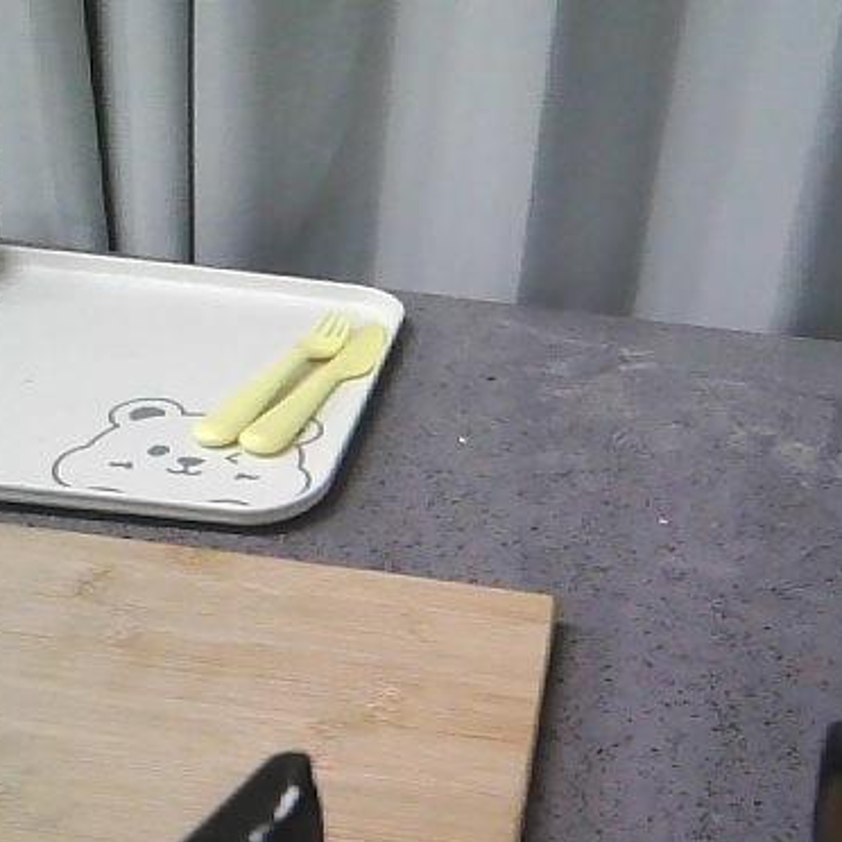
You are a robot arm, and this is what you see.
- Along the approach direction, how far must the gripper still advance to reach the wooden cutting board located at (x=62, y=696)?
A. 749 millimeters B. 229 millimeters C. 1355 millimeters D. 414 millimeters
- B.
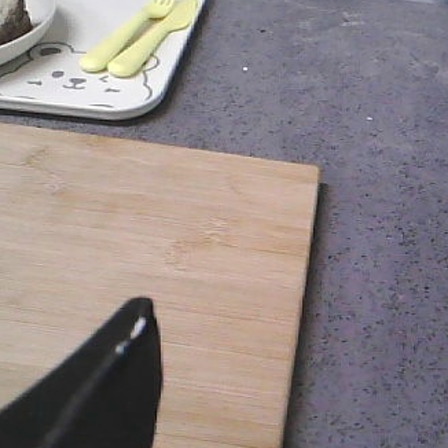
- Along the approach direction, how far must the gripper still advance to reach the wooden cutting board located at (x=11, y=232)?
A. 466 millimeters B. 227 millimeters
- B.
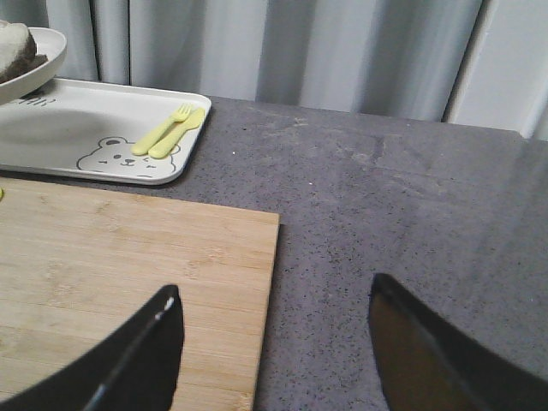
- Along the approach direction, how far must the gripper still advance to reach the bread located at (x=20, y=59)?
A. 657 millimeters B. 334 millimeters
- B.
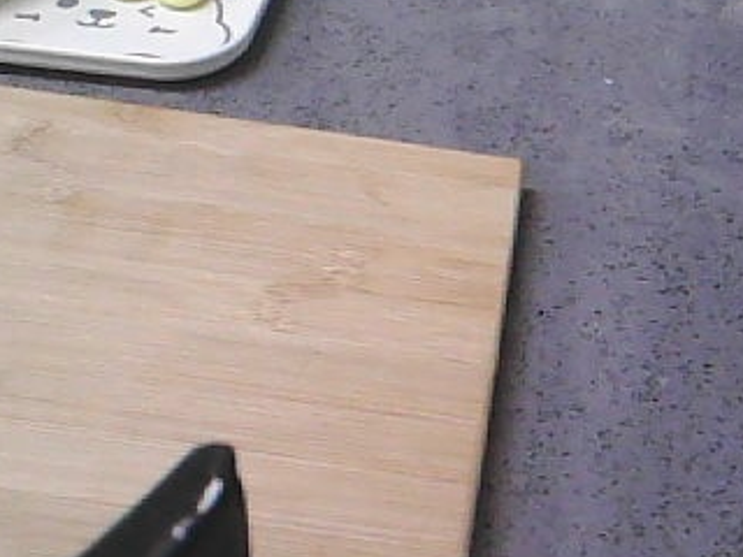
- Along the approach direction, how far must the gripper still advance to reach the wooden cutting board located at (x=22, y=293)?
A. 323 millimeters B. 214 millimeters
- B.
